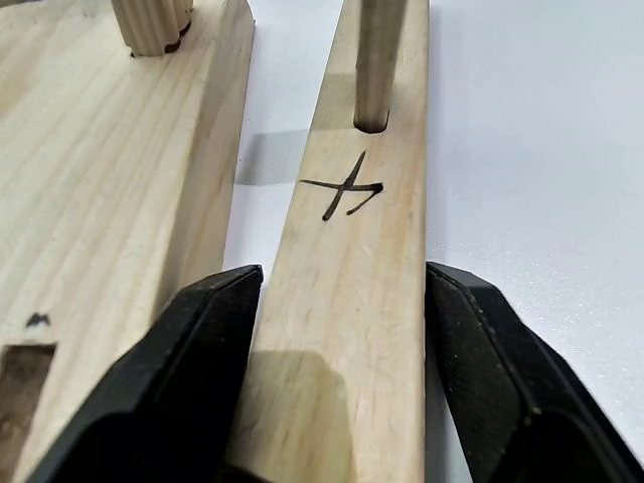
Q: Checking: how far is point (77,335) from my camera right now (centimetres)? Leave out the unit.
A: 8.0
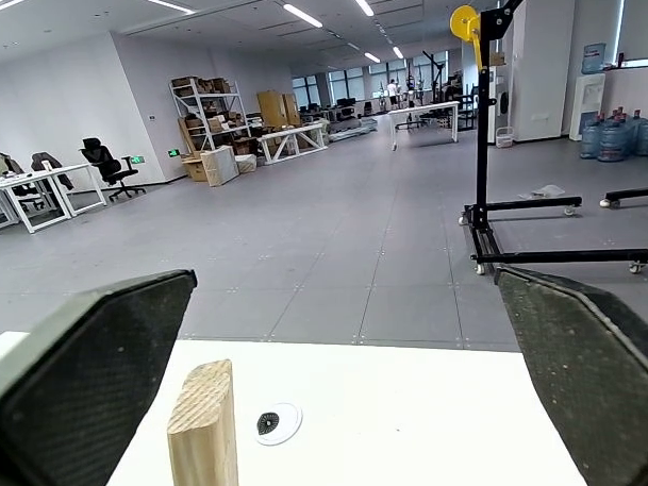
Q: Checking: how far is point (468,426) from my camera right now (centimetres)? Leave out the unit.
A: 32.6
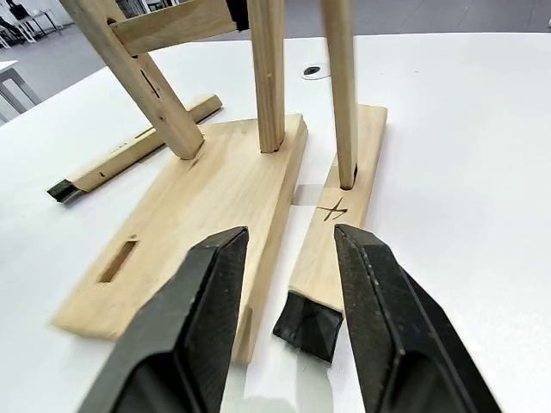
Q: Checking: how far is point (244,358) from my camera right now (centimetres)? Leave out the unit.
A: 15.1
